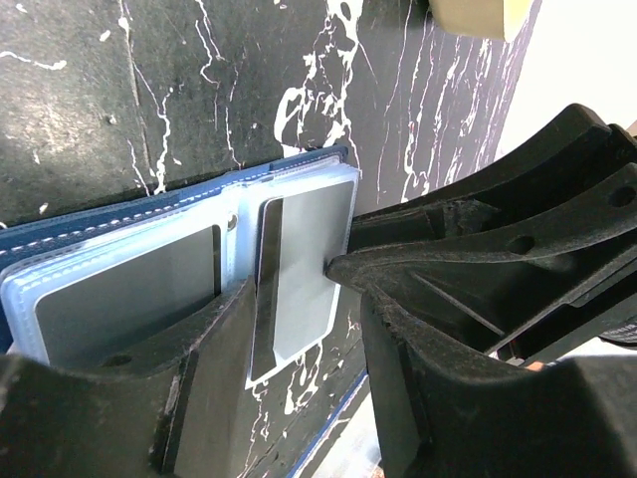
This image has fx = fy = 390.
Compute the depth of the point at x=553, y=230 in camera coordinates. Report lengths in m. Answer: I'd estimate 0.133 m.
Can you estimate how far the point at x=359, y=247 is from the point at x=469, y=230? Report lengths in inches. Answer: roughly 2.0 in
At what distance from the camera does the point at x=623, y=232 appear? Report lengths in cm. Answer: Close to 12.3 cm.
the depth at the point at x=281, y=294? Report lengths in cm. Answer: Maybe 15.9 cm.
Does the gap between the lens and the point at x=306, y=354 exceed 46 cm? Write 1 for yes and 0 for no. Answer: 0
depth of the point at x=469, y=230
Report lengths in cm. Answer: It's about 18.0 cm away.
